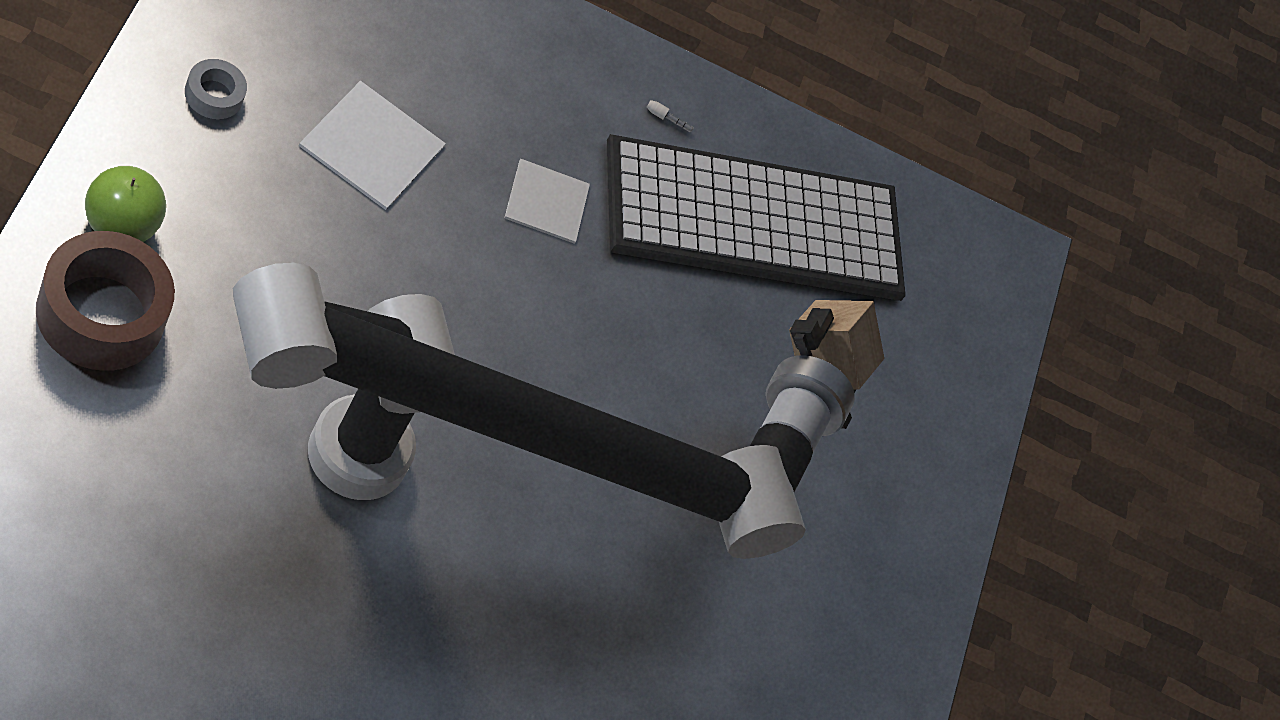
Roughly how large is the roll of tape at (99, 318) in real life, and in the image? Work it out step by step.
Real size ≈ 12.0 cm
Edges: (86, 367), (124, 234)
Apparent size = √((124 - 86)² + (367 - 234)²) = 138 px
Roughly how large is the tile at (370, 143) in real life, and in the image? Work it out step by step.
Real size ≈ 10.0 cm
Edges: (329, 113), (415, 176)
Apparent size = √((415 - 329)² + (176 - 113)²) = 107 px
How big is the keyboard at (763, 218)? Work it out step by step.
Real size ≈ 30.0 cm
Edges: (608, 193), (899, 241)
Apparent size = √((899 - 608)² + (241 - 193)²) = 295 px
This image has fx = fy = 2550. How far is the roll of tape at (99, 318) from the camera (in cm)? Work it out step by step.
Distance = focal length × real size / apparent size = 2550 × 12.0 / 138 = 221.7 cm
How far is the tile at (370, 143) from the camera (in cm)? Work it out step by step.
Distance = focal length × real size / apparent size = 2550 × 10.0 / 107 = 238.3 cm
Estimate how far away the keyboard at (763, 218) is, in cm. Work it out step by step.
Distance = focal length × real size / apparent size = 2550 × 30.0 / 295 = 259.3 cm
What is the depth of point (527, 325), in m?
2.326
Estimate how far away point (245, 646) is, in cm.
207.4
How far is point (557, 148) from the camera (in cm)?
244.1
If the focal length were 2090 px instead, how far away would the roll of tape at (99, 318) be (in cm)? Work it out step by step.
Distance = focal length × real size / apparent size = 2090 × 12.0 / 138 = 181.7 cm
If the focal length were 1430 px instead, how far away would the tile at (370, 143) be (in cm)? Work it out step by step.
Distance = focal length × real size / apparent size = 1430 × 10.0 / 107 = 133.6 cm
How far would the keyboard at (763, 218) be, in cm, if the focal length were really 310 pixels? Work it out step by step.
Distance = focal length × real size / apparent size = 310 × 30.0 / 295 = 31.5 cm
